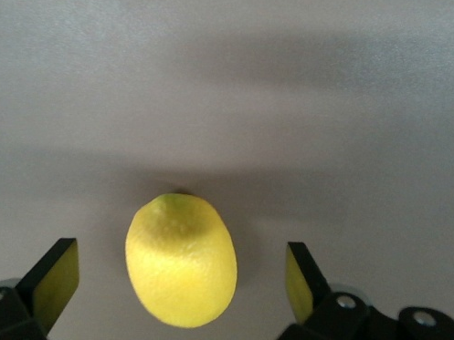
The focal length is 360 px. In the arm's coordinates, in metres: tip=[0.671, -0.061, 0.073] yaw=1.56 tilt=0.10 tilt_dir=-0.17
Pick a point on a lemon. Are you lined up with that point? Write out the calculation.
Lemon: pixel (182, 261)
Going straight down, the gripper lands at: (185, 234)
Gap right in the picture ≈ -0.002 m
Gap up in the picture ≈ -0.012 m
Picture right, in the arm's axes = (cos(yaw), sin(yaw)) = (cos(1.56), sin(1.56)) = (0.011, 1.000)
Picture up, in the arm's axes = (-sin(yaw), cos(yaw)) = (-1.000, 0.011)
Move = gap right × picture right + gap up × picture up = -0.002 × (0.011, 1.000) + (-0.012) × (-1.000, 0.011) = (0.012, -0.002) m
New position = tip + move = (0.671, -0.061) + (0.012, -0.002) = (0.683, -0.063) m
Distance to move = √(0.012² + (-0.002)²) = 0.012 m
Lined up (within 0.02 m)? 0.012 < 0.02, so yes
